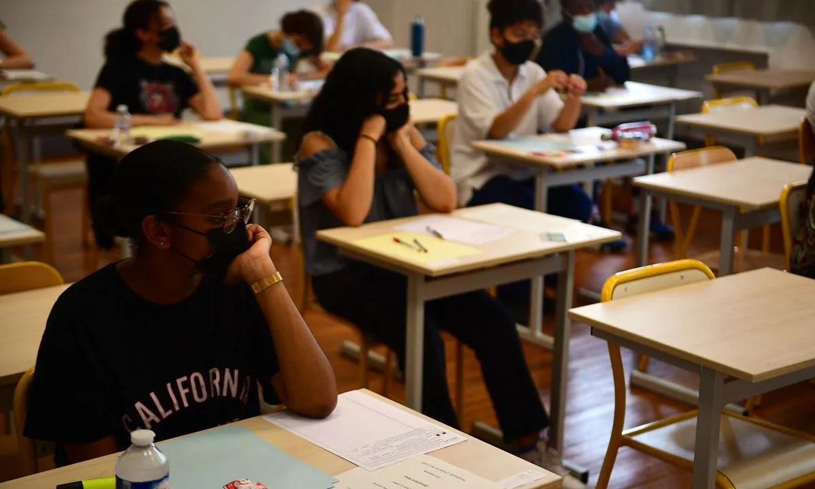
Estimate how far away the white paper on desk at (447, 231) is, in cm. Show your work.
Edge pixels: (394, 227), (514, 230)
Physical size ~ 36.8 cm
Apparent size = sqrt((514 - 394)**2 + (230 - 227)**2) = 120 px
Focal length ~ 990 px
Depth = focal length * physical size / apparent size = 990 * 36.8 / 120 = 303.6 cm
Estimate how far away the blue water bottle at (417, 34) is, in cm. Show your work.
Edge pixels: (417, 16), (417, 57)
Physical size ~ 31.1 cm
Apparent size = 57 - 16 = 41 px
Depth = focal length * physical size / apparent size = 990 * 31.1 / 41 = 751.0 cm
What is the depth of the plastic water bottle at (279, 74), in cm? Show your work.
Edge pixels: (280, 52), (279, 91)
Physical size ~ 22.2 cm
Apparent size = sqrt((280 - 279)**2 + (91 - 52)**2) = 39 px
Depth = focal length * physical size / apparent size = 990 * 22.2 / 39 = 563.5 cm
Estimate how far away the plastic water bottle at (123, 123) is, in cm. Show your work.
Edge pixels: (123, 104), (120, 146)
Physical size ~ 18.5 cm
Apparent size = sqrt((123 - 120)**2 + (146 - 104)**2) = 42 px
Depth = focal length * physical size / apparent size = 990 * 18.5 / 42 = 436.1 cm
